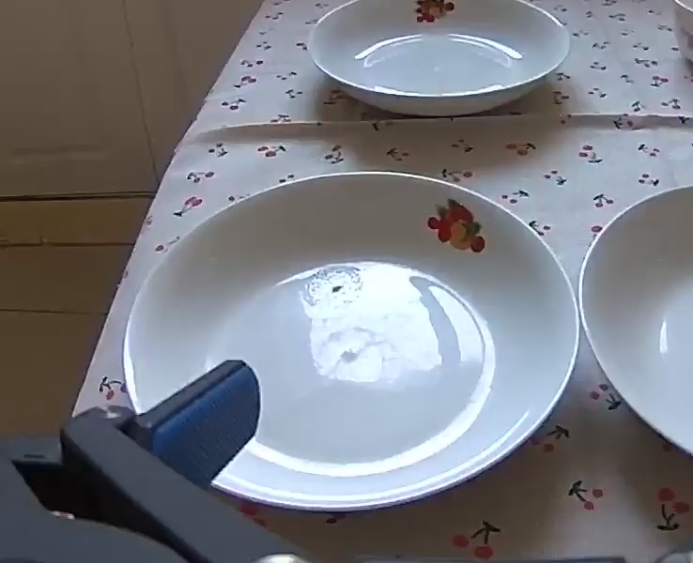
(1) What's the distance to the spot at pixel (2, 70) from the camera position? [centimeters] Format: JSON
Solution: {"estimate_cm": 99.4}
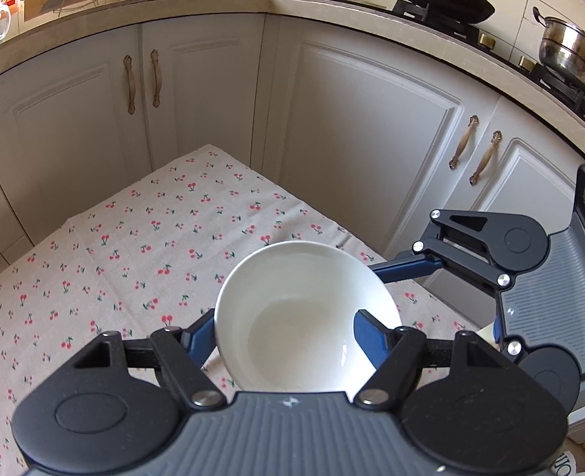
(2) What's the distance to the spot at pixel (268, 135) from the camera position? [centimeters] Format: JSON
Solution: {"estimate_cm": 88.7}
